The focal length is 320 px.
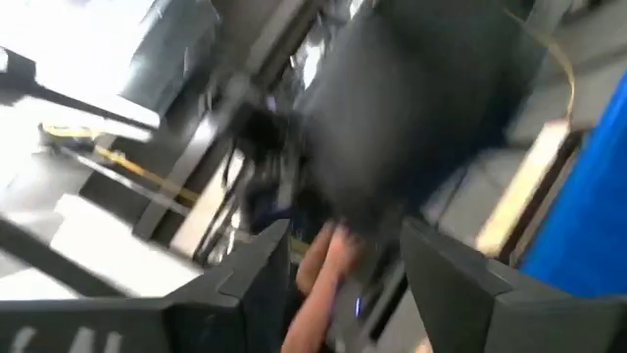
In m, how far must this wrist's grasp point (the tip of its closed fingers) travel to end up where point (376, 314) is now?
0.830

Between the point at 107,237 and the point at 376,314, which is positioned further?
the point at 107,237

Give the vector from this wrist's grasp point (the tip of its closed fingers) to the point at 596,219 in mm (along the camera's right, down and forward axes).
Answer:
(251, 21, 188)

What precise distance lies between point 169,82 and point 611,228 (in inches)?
128.70

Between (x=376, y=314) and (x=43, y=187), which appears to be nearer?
(x=376, y=314)

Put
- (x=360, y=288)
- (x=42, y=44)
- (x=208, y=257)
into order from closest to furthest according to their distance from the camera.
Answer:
(x=360, y=288), (x=42, y=44), (x=208, y=257)

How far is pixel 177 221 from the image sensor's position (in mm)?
3317

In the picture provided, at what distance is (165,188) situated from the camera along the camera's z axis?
3217 mm

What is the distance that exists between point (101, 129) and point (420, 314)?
2114 millimetres

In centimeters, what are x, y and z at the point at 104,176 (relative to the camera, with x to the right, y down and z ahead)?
(-221.4, -1.2, 323.7)

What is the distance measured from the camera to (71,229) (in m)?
3.158

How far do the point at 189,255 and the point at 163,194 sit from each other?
698 mm

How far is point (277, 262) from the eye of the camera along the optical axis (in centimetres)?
8.3

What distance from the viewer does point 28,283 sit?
9.385 ft

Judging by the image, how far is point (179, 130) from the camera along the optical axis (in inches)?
128.22

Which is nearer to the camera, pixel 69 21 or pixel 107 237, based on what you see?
pixel 69 21

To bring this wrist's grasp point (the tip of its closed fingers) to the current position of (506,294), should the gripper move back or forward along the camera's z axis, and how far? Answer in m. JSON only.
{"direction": "back", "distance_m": 0.050}

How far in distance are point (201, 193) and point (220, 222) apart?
363 millimetres

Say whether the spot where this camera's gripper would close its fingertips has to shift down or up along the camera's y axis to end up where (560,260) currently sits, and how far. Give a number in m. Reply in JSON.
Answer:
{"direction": "down", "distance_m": 0.058}

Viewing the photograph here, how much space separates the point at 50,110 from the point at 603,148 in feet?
5.957

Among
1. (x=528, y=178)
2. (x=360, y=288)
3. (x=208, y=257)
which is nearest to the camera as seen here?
(x=528, y=178)

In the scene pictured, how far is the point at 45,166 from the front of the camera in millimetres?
2724

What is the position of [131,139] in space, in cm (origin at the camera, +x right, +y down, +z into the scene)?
(-191.5, -38.2, 321.5)

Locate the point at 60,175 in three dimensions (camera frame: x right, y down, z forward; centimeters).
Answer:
(-243.0, -2.0, 294.2)

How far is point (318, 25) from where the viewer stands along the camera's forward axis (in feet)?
11.039

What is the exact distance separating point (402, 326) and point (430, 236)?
86.2 cm

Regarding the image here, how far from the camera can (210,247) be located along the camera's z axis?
3396 millimetres
